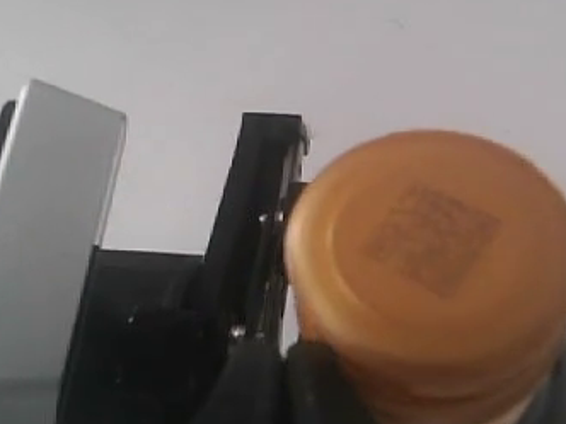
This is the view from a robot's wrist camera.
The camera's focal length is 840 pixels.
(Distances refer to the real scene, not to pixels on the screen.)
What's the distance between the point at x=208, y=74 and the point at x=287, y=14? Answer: Around 0.051 m.
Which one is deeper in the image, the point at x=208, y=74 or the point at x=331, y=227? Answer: The point at x=208, y=74 is farther.
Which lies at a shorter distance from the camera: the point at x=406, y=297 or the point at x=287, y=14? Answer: The point at x=406, y=297.
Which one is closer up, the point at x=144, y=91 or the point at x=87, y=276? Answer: The point at x=87, y=276 is closest.
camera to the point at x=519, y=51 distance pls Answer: Roughly 0.399 m.
